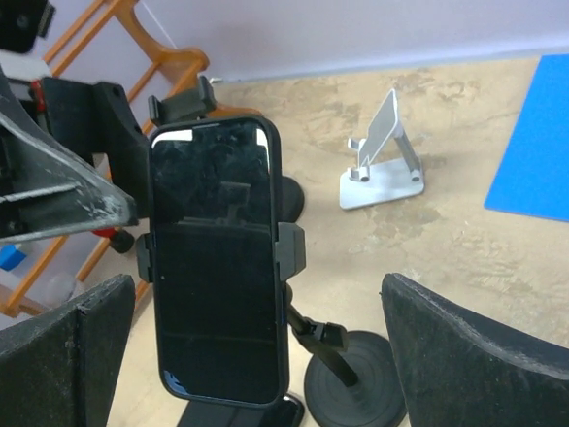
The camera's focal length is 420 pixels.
Q: Keeping the phone at (216, 155) where it is, which way must the white stand at (379, 182) be moved to reach it, right or left?
A: left
Q: Look at the phone at (216, 155). Is the white stand at (379, 182) farther from the camera than that, or closer?
A: farther
